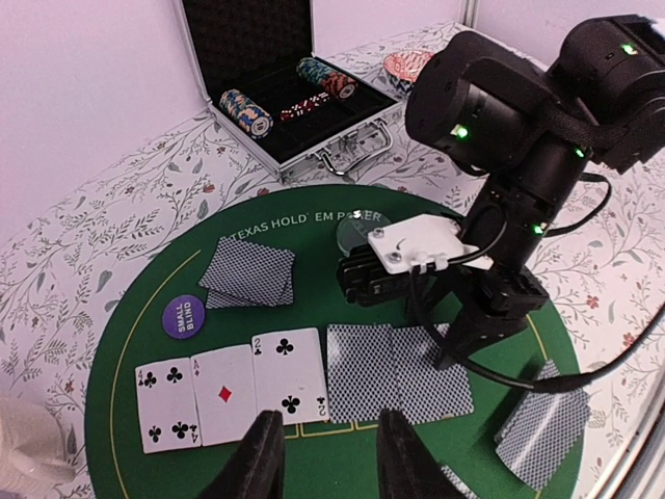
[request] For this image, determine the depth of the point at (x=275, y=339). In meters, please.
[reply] Around 0.309 m.
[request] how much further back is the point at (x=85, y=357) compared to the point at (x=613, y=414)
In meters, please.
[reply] Around 0.064 m.
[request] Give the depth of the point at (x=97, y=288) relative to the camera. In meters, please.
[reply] Around 0.352 m.
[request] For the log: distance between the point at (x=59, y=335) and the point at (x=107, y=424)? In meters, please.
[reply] Around 0.132 m.
